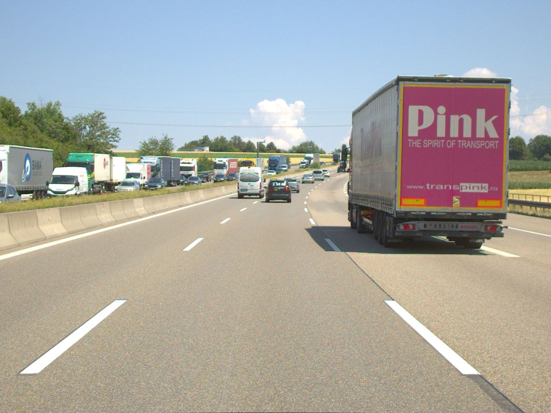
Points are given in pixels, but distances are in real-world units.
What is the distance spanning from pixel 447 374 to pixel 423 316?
14.4 ft

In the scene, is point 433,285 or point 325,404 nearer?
point 325,404

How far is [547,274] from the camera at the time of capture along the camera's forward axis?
21.1 metres

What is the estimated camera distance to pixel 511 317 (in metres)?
14.1

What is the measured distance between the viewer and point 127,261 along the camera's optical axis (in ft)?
76.4

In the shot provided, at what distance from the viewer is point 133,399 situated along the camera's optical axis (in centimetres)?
849

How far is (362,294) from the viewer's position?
1692cm

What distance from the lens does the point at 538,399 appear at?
344 inches

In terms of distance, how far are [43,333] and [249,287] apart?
6017mm

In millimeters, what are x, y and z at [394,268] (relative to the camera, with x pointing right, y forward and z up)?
(2241, 22223, -1156)

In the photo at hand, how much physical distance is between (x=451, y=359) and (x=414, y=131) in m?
14.9

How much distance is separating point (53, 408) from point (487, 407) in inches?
119

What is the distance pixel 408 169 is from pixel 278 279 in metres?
7.72

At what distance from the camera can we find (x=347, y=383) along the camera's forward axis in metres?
9.26

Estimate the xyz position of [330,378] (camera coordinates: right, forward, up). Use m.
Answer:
(0.45, 9.58, -1.38)

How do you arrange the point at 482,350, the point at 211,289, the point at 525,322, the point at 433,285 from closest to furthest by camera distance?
the point at 482,350, the point at 525,322, the point at 211,289, the point at 433,285

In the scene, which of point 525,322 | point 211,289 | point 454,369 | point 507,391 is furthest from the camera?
point 211,289

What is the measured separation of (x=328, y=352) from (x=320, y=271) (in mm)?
10197

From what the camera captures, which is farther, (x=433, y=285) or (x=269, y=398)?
(x=433, y=285)

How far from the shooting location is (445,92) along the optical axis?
25485mm

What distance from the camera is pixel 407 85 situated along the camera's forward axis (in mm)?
26788

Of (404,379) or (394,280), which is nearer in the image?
(404,379)

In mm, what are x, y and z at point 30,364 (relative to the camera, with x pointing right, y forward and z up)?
(-2093, 10081, -1343)
